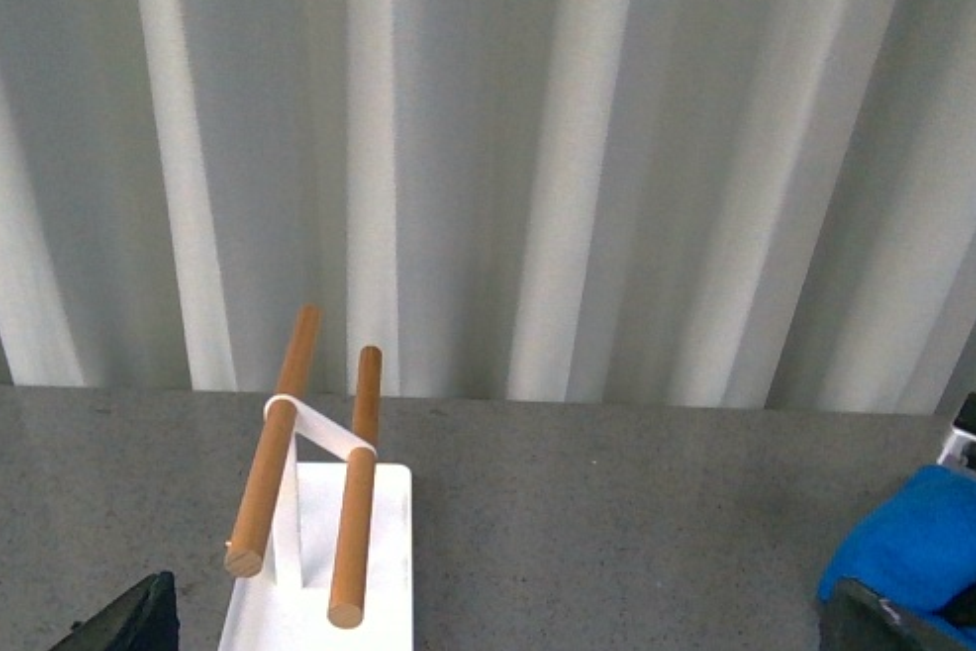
The separation between the fingertips and the blue towel at x=943, y=533 measures 421 millimetres.
